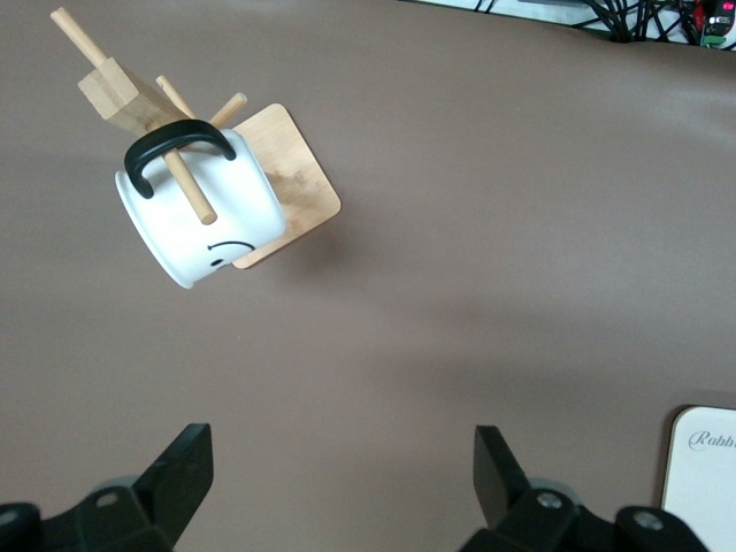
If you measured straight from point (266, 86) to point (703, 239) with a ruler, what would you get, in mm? 613
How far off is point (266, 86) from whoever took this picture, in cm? 58.0
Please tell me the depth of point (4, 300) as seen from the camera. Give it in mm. 591
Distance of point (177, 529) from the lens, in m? 0.123
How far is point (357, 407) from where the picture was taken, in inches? 23.5
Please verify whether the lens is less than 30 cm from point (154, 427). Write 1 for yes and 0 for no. 0
